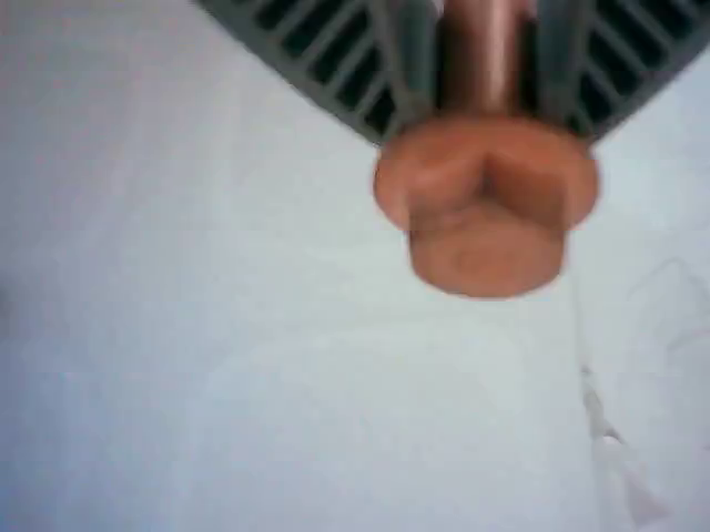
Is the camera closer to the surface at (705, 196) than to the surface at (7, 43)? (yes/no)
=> No.
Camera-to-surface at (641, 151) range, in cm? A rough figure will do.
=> Approximately 19 cm.
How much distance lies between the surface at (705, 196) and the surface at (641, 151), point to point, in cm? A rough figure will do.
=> Approximately 3 cm.
